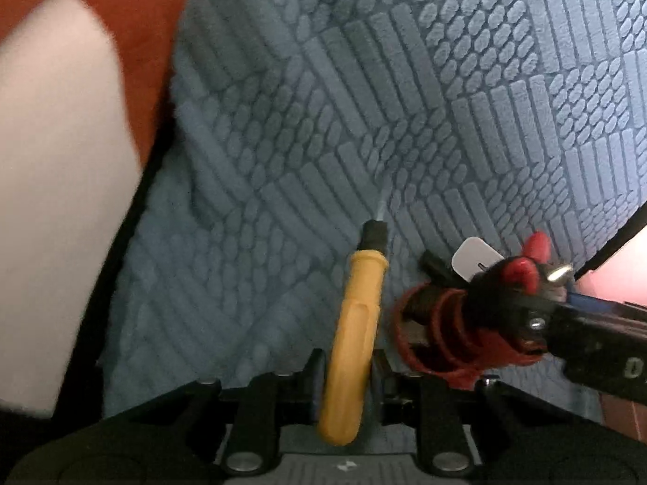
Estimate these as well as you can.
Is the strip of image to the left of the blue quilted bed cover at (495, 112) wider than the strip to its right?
yes
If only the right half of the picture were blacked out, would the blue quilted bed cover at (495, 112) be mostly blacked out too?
yes
